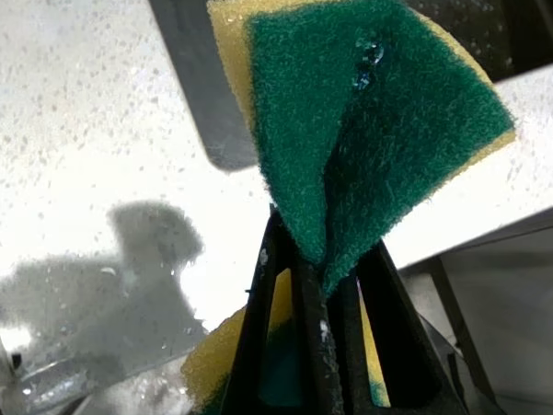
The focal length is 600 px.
1. Identify the one closer to the camera: the surface at (552, 242) or the surface at (198, 299).
A: the surface at (552, 242)
B: the surface at (198, 299)
B: the surface at (198, 299)
2. As seen in the photo, which lies farther from the camera: the surface at (505, 58) or the speckled counter seen at (45, 138)?
A: the surface at (505, 58)
B: the speckled counter seen at (45, 138)
A: the surface at (505, 58)
3. how far is it the surface at (237, 223) to the speckled counter seen at (45, 138)
A: 29.4 cm
B: 12.9 cm
C: 19.5 cm
B: 12.9 cm
4. If I'm looking through this camera, how far away is the surface at (237, 223)?
A: 18.6 cm
B: 9.1 cm
C: 38.2 cm
D: 4.4 cm
C: 38.2 cm
5. Checking: how far is the surface at (195, 190) from my camera right now?
A: 38.0 cm
B: 70.5 cm
C: 20.5 cm
A: 38.0 cm
6. Estimate the camera's range to the surface at (131, 79).
A: 10.2 cm
B: 38.7 cm
C: 5.2 cm
D: 19.8 cm
B: 38.7 cm
7. Report the depth value at the surface at (224, 266).
A: 37.6 cm
B: 23.6 cm
A: 37.6 cm
8. For the log: distance between the surface at (195, 190) and the surface at (552, 242)?
A: 69.0 cm
B: 122.2 cm
C: 38.9 cm
A: 69.0 cm
